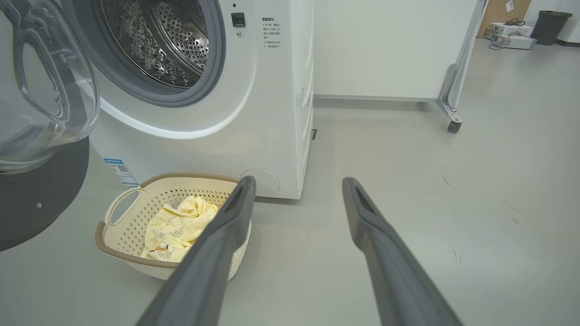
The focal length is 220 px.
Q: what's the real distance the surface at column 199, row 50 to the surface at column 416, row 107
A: 97 cm
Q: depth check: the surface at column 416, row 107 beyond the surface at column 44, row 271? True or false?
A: true
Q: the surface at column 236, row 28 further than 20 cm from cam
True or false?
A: true
